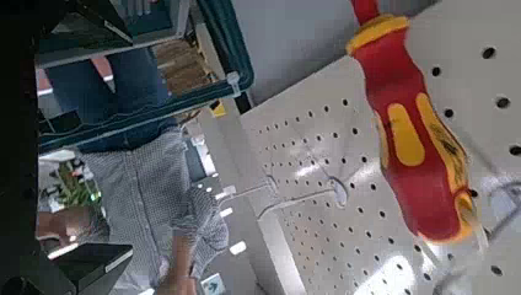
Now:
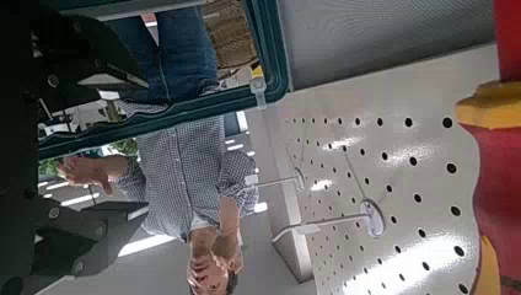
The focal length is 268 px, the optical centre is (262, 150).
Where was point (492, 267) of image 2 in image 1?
[380, 124]
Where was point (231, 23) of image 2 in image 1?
[186, 71]
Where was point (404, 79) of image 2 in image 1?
[336, 72]
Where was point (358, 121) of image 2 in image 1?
[310, 113]
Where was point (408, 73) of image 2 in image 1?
[337, 66]
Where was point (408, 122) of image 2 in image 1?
[345, 102]
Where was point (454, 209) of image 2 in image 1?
hidden
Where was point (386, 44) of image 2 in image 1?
[320, 54]
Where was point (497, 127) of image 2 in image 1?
[359, 45]
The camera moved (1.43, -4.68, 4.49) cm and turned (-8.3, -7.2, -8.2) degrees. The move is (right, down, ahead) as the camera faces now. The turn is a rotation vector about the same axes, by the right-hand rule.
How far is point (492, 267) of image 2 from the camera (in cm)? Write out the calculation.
In image 1: (380, 124)
Lens distortion: small
With the camera's turn undone = (380, 124) rotated by (8.3, 7.2, 8.2) degrees = (432, 102)
Disparity in y = 102 − 267 = -165 px
Pixels from centre = 102 − 150 = -48 px
Depth = (focal length × move down − pixels from centre × move ahead) / disparity = (268 × (-4.68) − (-48) × 4.49) / (-165) = (-1254.24 − (-215.52)) / (-165) = -1038.72 / (-165) = 6.3 cm
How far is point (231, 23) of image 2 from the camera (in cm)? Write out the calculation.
In image 1: (186, 71)
Lens distortion: small
With the camera's turn undone = (186, 71) rotated by (8.3, 7.2, 8.2) degrees = (233, 21)
Disparity in x = 233 − 231 = 2 px, too small to triangulate
Estimated depth ≈ 182.7 cm
